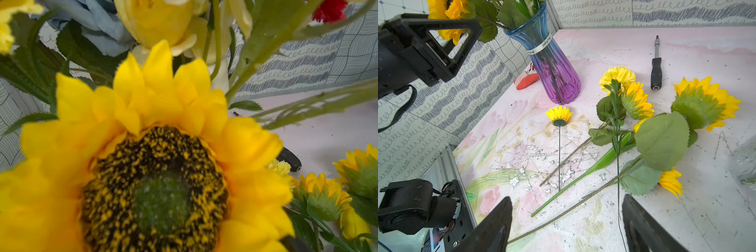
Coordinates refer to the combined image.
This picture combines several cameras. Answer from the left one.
Depth aside, aligning with the low sunflower at (154, 205) needs a move of 0.9 centimeters to the left and 2.8 centimeters up.
